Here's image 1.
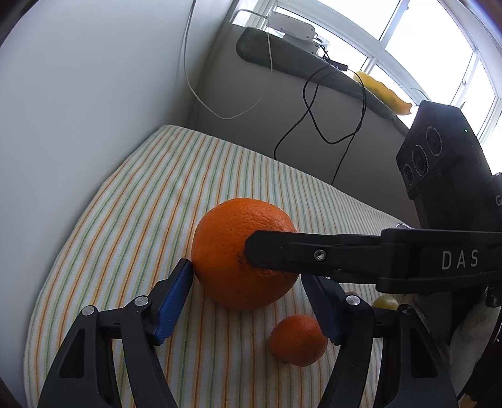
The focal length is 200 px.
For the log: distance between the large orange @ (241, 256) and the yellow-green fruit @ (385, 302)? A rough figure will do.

169 millimetres

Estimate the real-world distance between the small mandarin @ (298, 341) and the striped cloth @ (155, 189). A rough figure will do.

164 millimetres

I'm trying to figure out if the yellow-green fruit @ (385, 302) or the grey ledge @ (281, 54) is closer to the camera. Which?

The yellow-green fruit

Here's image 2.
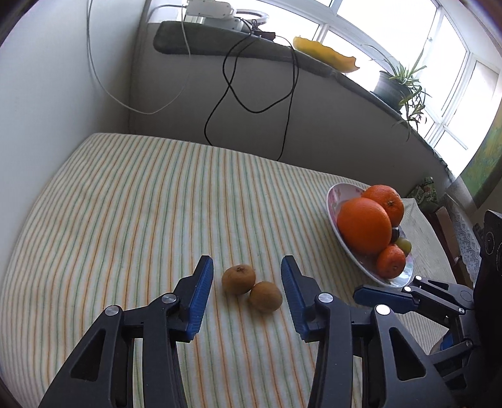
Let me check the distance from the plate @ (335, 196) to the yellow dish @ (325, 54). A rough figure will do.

401 millimetres

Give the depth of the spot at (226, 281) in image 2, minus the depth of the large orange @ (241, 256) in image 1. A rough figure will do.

45 millimetres

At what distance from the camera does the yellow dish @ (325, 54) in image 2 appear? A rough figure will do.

375 millimetres

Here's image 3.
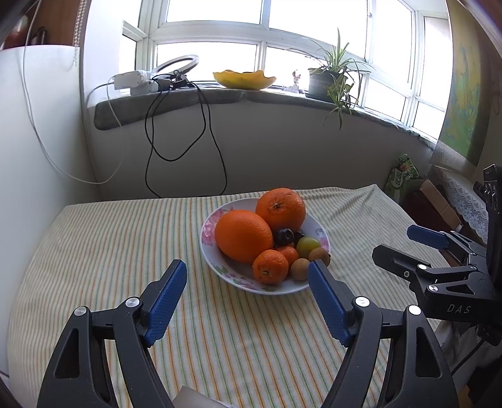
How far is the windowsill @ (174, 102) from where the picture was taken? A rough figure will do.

431 millimetres

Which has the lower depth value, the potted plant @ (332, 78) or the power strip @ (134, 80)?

The power strip

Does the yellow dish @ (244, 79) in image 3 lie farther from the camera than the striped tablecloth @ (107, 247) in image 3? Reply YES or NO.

YES

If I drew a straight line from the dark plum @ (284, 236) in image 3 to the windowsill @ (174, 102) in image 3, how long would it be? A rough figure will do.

426 millimetres

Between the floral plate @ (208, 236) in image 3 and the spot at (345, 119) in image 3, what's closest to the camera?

The floral plate @ (208, 236) in image 3

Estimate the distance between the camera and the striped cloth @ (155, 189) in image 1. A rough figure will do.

165 millimetres

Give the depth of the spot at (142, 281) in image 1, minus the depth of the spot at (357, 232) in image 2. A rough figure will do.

-90 millimetres

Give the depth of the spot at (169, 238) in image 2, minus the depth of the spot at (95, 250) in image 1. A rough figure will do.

62 millimetres

